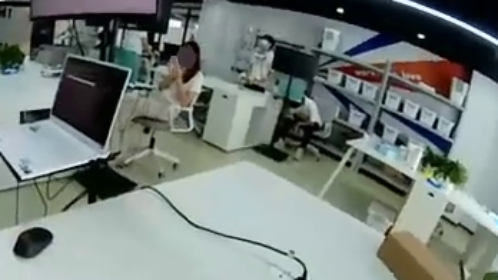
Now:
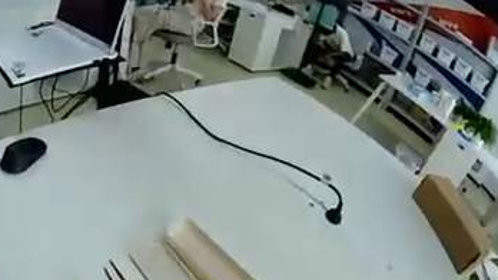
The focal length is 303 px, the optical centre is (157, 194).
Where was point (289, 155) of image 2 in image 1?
[259, 235]
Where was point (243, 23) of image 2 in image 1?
[217, 105]
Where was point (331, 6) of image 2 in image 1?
[298, 79]
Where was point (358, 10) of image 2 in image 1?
[325, 78]
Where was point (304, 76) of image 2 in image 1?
[276, 150]
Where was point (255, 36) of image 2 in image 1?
[228, 116]
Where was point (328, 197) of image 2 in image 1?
[294, 268]
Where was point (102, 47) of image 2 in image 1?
[95, 147]
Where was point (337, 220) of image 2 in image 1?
out of view
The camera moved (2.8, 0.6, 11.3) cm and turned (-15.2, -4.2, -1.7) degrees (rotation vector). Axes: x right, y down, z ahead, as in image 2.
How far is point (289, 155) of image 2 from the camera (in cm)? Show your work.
In image 1: (259, 235)
Lens distortion: too large to triangulate
Estimated depth ≈ 69.1 cm
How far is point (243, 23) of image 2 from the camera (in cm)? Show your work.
In image 1: (217, 105)
Lens distortion: too large to triangulate
Estimated depth ≈ 327.0 cm
